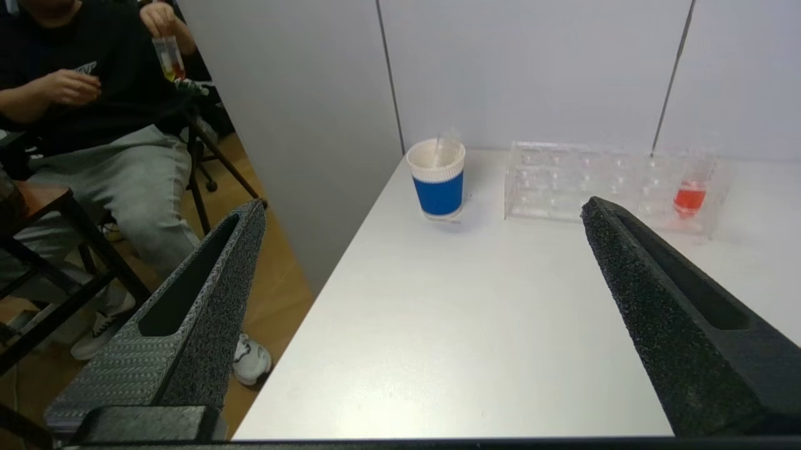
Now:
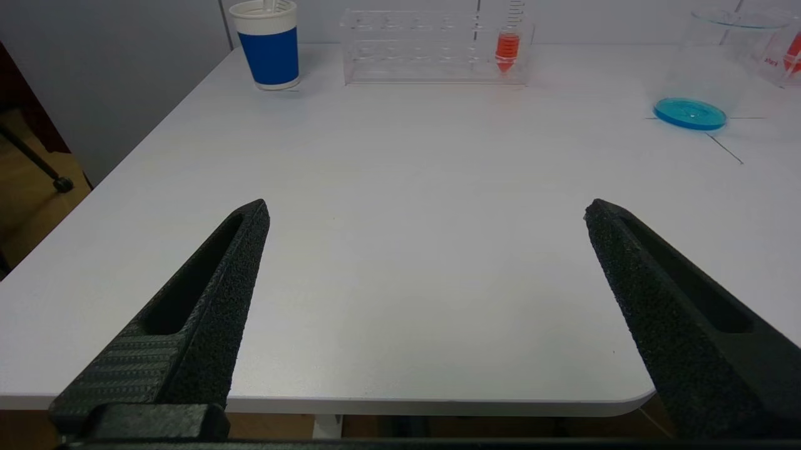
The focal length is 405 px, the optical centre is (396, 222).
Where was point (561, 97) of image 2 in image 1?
[756, 264]
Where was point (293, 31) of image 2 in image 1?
[459, 175]
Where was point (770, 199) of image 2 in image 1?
out of view
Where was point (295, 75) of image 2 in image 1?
[458, 205]
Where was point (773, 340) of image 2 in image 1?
on the gripper
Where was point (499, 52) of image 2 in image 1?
[679, 202]
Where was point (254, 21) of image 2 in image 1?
[426, 173]
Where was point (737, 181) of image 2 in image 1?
out of view
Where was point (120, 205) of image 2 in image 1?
[313, 351]
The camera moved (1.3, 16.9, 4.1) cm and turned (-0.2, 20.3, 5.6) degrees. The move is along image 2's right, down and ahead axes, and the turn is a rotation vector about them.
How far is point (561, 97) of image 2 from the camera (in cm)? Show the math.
In image 1: (756, 264)
Lens distortion: small
With the camera's turn undone = (756, 264) rotated by (0.2, -20.3, -5.6) degrees = (556, 232)
Parallax in y = 232 - 97 = 135 px
Pixels from centre = 232 - 222 = 10 px
Depth = (focal length × move down - pixels from centre × move ahead) / parallax = (405 × 16.9 - 10 × 4.1) / 135 = (6844.5 - 41) / 135 = 6803.5 / 135 = 50.4 cm
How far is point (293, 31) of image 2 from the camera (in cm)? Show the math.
In image 1: (459, 175)
Lens distortion: small
With the camera's turn undone = (459, 175) rotated by (0.2, -20.3, -5.6) degrees = (309, 174)
Parallax in y = 174 - 31 = 143 px
Pixels from centre = 174 - 222 = -48 px
Depth = (focal length × move down - pixels from centre × move ahead) / parallax = (405 × 16.9 - (-48) × 4.1) / 143 = (6844.5 - (-196.8)) / 143 = 7041.3 / 143 = 49.2 cm
